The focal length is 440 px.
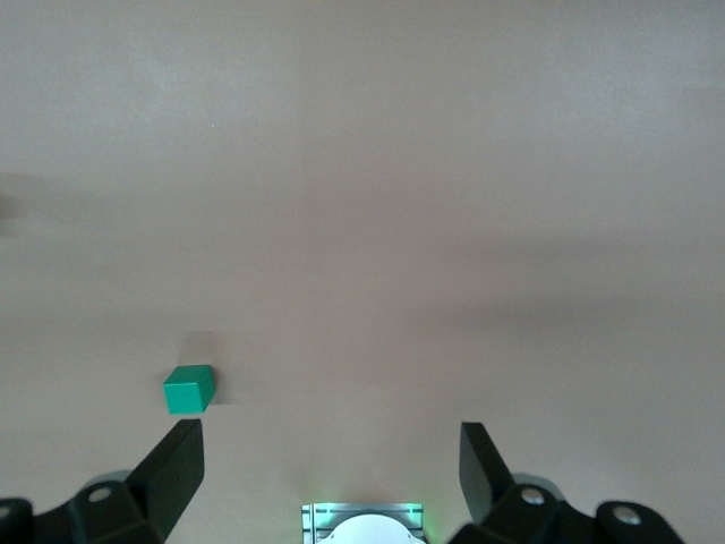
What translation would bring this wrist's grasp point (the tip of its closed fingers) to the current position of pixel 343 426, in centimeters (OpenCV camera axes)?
(-2.2, 17.3, 50.4)

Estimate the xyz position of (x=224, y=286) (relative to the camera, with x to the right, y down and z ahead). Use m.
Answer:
(-0.192, 0.017, 0.598)

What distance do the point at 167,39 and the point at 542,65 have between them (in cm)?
44.6

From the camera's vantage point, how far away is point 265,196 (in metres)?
0.564

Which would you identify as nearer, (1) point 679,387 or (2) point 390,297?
(2) point 390,297

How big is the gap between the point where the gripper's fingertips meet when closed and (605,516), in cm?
9.3

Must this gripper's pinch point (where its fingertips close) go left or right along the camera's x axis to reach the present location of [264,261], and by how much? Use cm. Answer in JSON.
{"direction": "left", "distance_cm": 12.4}

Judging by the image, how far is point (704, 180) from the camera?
1.863 feet

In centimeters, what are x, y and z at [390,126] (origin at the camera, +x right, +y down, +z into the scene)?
(3.1, -18.2, 54.1)

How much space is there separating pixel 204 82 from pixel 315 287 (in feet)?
0.948

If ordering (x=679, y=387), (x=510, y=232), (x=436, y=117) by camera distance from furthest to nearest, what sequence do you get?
(x=679, y=387) → (x=510, y=232) → (x=436, y=117)

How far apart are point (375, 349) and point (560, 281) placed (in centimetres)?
27.5

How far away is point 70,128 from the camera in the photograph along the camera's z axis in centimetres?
53.4

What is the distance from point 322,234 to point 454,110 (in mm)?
227

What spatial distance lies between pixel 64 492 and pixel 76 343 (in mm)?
269

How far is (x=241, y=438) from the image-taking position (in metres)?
0.670

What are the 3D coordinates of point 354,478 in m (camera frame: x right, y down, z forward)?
(-0.018, 0.328, 0.697)

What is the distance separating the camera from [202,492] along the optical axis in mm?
699

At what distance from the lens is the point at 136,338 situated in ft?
2.027

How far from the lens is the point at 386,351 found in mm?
632

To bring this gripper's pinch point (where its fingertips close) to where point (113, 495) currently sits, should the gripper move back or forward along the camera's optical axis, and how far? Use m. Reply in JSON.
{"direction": "back", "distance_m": 0.061}

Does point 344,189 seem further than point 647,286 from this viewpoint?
No

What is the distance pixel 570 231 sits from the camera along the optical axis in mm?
585

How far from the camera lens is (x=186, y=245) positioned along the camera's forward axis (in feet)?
1.904

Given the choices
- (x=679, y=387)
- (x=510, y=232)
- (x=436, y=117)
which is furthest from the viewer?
(x=679, y=387)

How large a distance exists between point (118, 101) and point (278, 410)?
466 mm

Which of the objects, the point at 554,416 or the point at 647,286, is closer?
the point at 647,286
